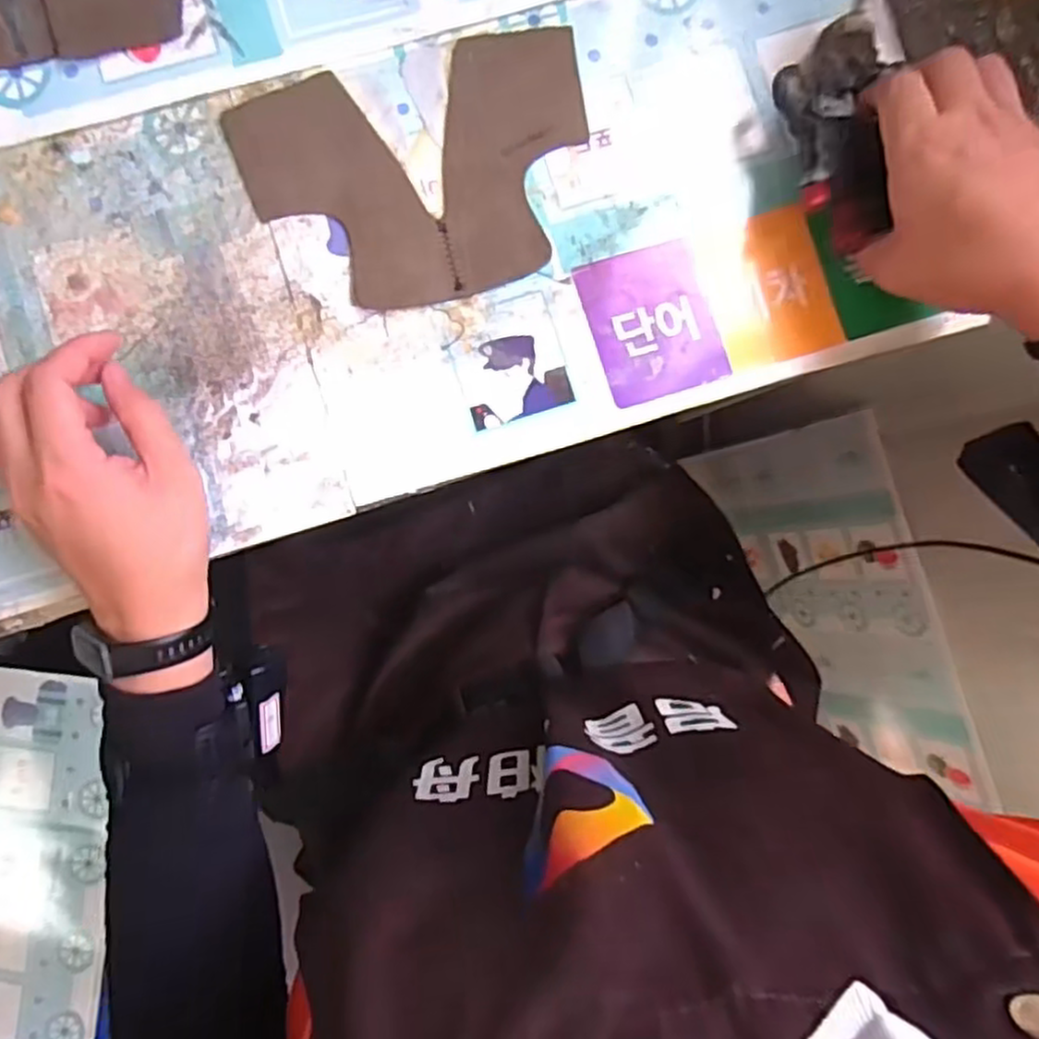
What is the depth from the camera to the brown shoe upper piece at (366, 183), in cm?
41.1
